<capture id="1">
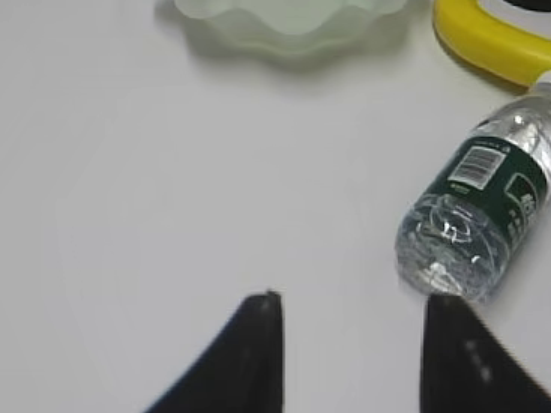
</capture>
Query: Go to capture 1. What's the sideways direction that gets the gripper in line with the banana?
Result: right
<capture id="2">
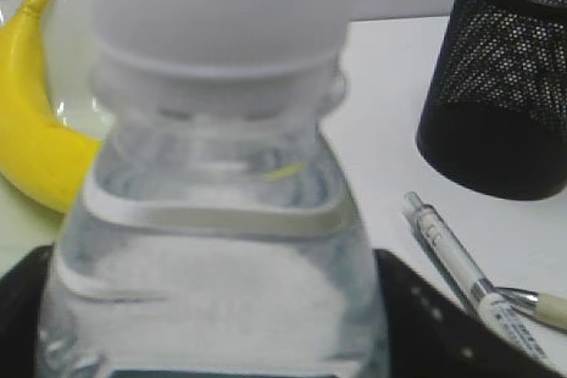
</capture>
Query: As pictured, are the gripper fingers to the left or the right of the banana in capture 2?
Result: right
